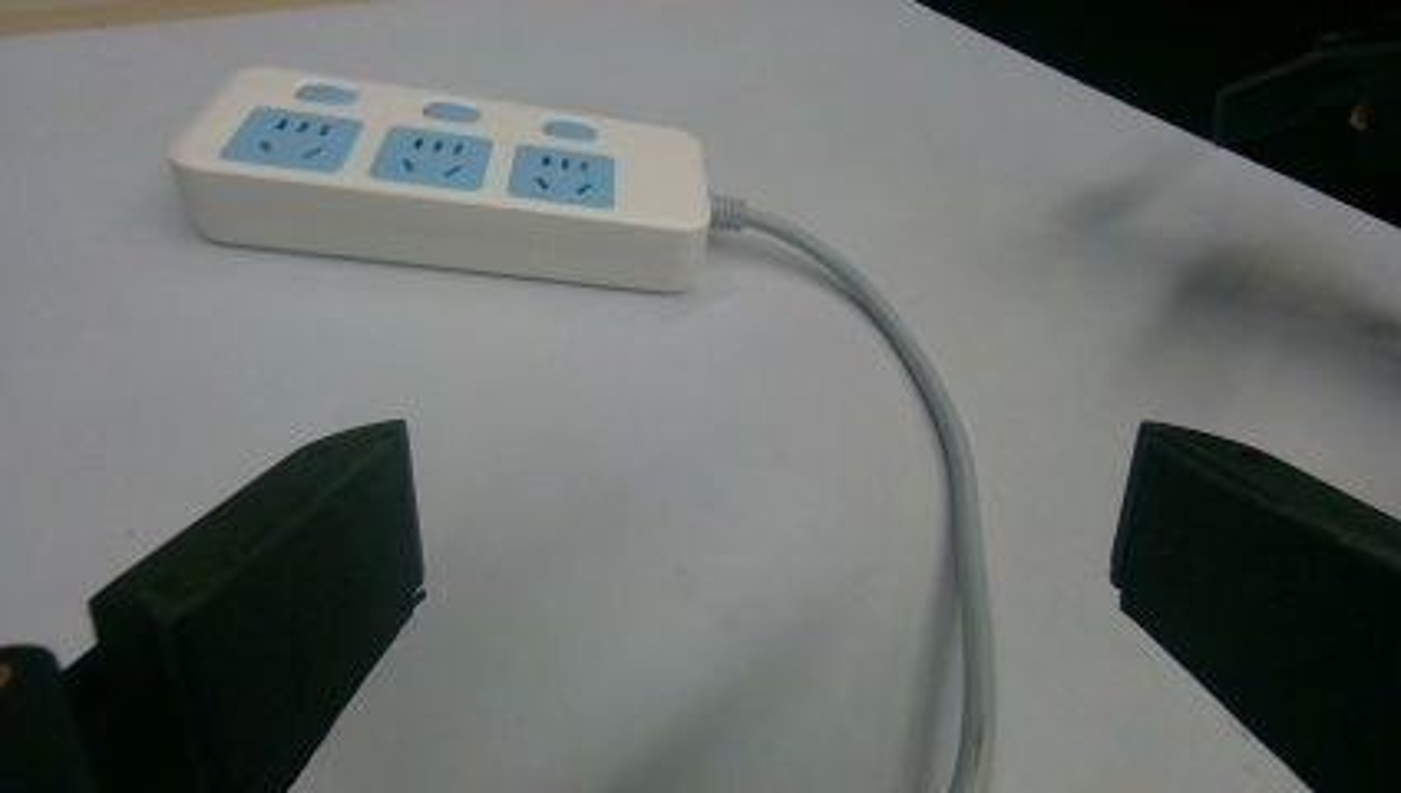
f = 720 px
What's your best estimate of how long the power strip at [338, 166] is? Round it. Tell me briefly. At its longest, the power strip at [338, 166] measures roughly 0.17 meters.
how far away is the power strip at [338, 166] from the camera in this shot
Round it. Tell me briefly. The power strip at [338, 166] is at a depth of 0.22 meters.
